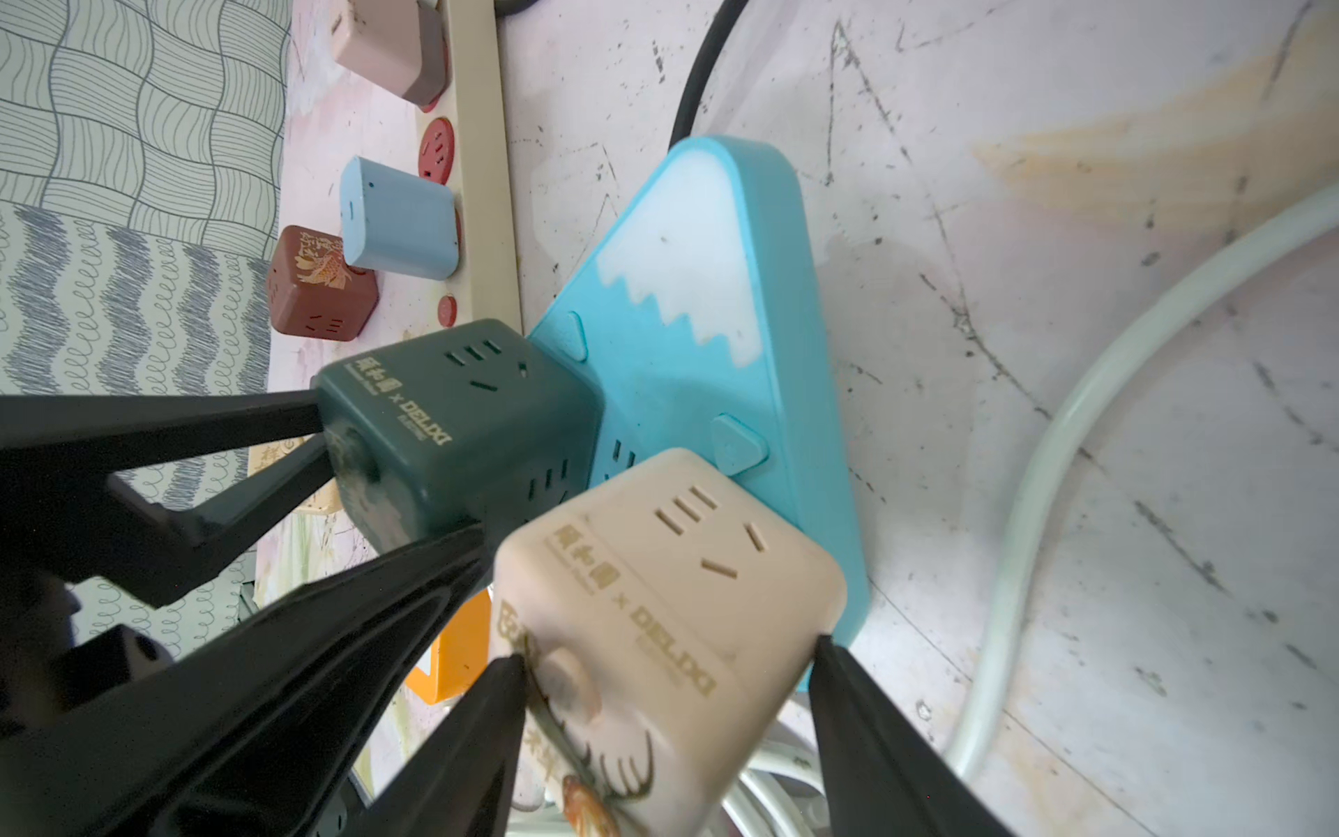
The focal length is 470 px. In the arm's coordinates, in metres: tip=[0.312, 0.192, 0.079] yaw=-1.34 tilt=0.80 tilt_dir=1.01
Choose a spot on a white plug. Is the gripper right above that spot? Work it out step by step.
White plug: pixel (667, 600)
Going straight down, the gripper lands at: (665, 677)
Gap right in the image: about 0.007 m
Gap up in the image: about 0.017 m
Image right, in the arm's axes = (cos(yaw), sin(yaw)) = (cos(-1.34), sin(-1.34)) = (0.229, -0.973)
Image up, in the arm's axes = (-sin(yaw), cos(yaw)) = (0.973, 0.229)
Move = gap right * image right + gap up * image up = 0.007 * (0.229, -0.973) + 0.017 * (0.973, 0.229) = (0.018, -0.003) m
New position = tip + move = (0.312, 0.192) + (0.018, -0.003) = (0.330, 0.189) m
Distance to move = sqrt(0.018^2 + (-0.003)^2) = 0.018 m
Lined up (within 0.02 m)? 0.018 < 0.02, so yes
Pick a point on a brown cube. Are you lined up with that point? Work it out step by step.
Brown cube: pixel (323, 294)
Going straight down, the gripper lands at: (665, 677)
Gap right in the image: about -0.341 m
Gap up in the image: about 0.145 m
Image right, in the arm's axes = (cos(yaw), sin(yaw)) = (cos(-1.34), sin(-1.34)) = (0.229, -0.973)
Image up, in the arm's axes = (-sin(yaw), cos(yaw)) = (0.973, 0.229)
Move = gap right * image right + gap up * image up = -0.341 * (0.229, -0.973) + 0.145 * (0.973, 0.229) = (0.063, 0.365) m
New position = tip + move = (0.312, 0.192) + (0.063, 0.365) = (0.375, 0.557) m
Distance to move = sqrt(0.063^2 + 0.365^2) = 0.370 m
Lined up (within 0.02 m)? 0.370 >= 0.02, so no
